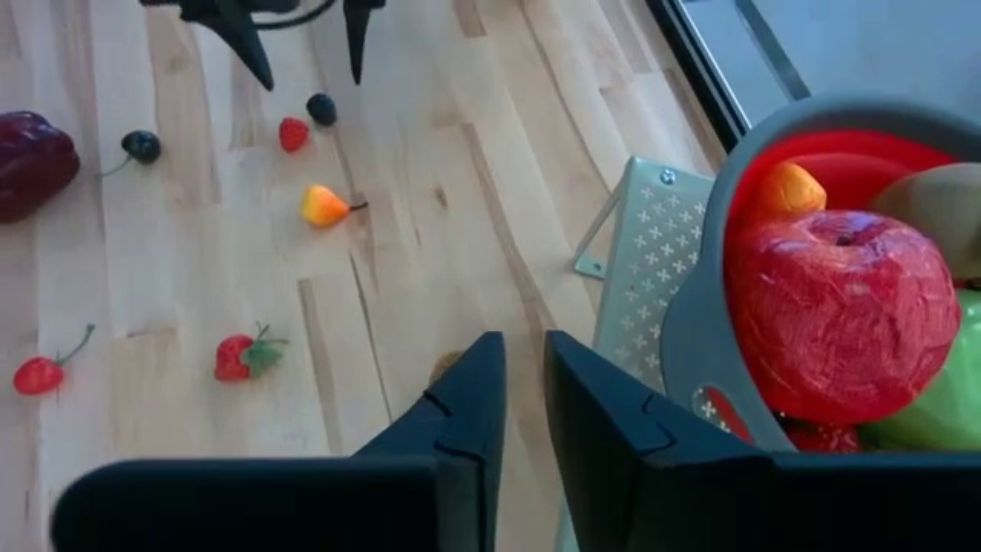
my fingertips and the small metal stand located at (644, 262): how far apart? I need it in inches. 7.0
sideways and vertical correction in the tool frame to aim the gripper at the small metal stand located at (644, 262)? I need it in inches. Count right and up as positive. [2.9, -1.4]
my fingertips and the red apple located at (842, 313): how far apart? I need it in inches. 4.4
